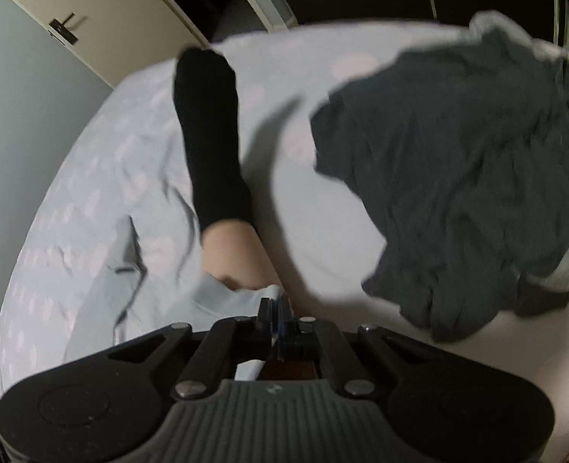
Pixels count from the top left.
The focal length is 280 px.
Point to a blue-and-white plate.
I don't see a blue-and-white plate.
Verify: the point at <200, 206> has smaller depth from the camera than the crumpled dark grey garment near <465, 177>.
No.
